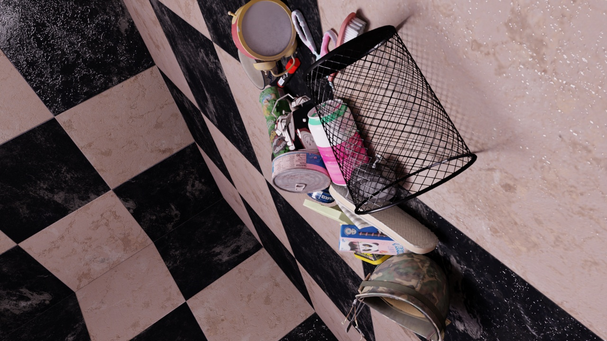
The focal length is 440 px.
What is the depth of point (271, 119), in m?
1.010
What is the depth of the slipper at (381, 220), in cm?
90.6
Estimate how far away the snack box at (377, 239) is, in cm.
95.9
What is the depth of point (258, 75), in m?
1.017
